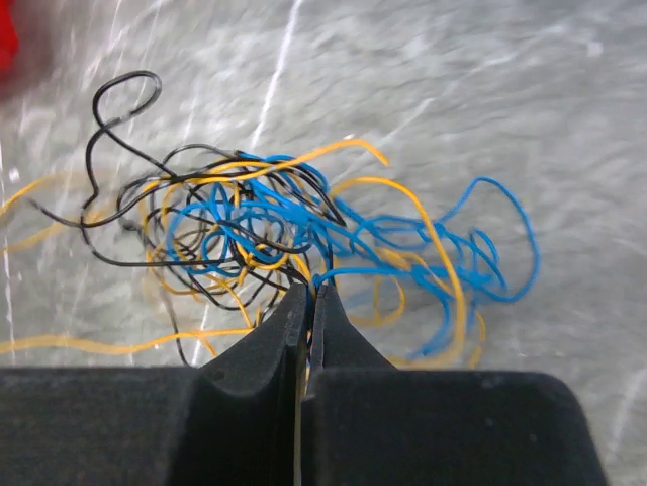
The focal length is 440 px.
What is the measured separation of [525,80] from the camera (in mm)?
219

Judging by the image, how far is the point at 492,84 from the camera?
22.2cm

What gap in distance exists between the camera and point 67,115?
0.260m

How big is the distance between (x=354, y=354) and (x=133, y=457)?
0.194 ft

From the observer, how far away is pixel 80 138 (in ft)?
0.847

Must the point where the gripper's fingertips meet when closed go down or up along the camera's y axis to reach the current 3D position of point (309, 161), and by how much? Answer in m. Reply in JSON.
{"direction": "up", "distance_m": 0.062}

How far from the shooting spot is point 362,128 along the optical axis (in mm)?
232

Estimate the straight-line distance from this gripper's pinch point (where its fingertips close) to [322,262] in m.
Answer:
0.084

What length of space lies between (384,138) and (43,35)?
0.215 meters

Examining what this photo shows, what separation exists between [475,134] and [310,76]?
93 millimetres

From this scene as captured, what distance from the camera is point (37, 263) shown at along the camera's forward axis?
10.25 inches

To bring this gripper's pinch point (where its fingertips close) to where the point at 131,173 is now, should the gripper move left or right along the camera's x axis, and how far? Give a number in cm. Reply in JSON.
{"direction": "left", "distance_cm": 10.6}

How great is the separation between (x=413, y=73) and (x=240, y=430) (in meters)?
0.218

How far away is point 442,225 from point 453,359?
69 mm

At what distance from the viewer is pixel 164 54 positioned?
251 mm

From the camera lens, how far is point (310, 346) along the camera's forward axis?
9.3cm

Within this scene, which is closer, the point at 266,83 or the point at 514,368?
the point at 514,368

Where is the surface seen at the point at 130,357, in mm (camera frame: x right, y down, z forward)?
(-109, 65, 249)

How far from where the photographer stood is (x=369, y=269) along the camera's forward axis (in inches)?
8.93

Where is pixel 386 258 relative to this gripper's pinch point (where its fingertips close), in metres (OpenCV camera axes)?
(0.036, -0.010, 0.078)

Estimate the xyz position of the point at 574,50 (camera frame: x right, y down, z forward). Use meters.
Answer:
(0.126, -0.097, 0.216)

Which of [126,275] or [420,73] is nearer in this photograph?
[420,73]

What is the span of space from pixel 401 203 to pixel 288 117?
0.077 meters

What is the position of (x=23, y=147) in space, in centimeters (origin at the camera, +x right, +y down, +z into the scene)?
(-18.0, -5.8, 26.4)
